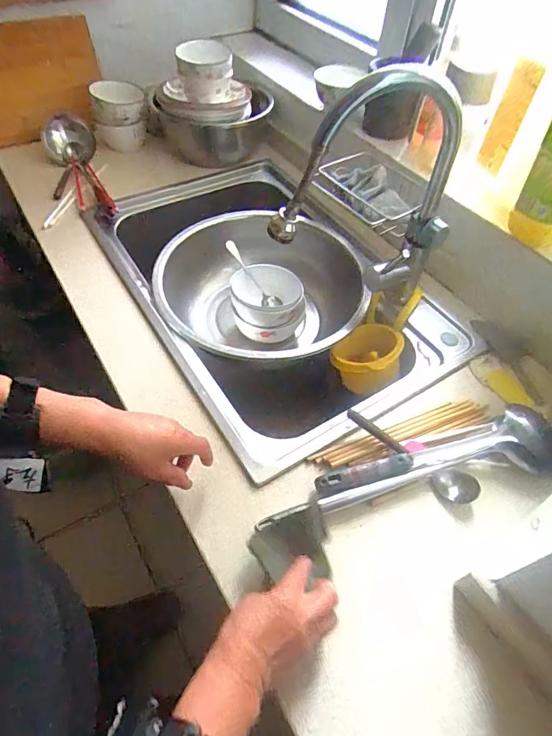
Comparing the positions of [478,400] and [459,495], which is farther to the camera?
[478,400]

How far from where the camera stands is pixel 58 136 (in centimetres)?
93.0

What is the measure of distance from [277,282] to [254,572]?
21.29 inches

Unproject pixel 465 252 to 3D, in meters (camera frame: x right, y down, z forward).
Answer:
(0.312, -0.191, 0.719)

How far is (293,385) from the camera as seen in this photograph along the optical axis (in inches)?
29.95

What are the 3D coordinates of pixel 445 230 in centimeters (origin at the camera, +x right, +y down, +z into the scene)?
(24.9, -20.2, 64.3)

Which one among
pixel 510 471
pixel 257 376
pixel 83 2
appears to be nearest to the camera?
pixel 510 471

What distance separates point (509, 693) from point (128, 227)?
3.222 ft

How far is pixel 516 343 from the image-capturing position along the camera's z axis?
0.70 metres

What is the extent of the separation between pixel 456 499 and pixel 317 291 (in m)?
0.51

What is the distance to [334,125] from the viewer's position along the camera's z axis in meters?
0.51

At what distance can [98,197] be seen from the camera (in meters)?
0.86

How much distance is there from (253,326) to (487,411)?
1.290 ft

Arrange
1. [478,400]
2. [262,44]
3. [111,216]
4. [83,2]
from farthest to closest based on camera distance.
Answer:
[262,44] → [83,2] → [111,216] → [478,400]

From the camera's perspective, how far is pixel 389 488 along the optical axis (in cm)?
53.6

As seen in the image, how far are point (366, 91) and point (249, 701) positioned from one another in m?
0.61

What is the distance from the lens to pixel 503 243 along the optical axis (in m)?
0.68

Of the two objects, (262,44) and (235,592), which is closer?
(235,592)

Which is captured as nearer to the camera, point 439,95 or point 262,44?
point 439,95

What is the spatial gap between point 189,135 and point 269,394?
61.1 centimetres

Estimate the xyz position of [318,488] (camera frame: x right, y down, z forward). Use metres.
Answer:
(0.052, 0.144, 0.524)

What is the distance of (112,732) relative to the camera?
339 mm

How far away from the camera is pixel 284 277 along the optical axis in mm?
843
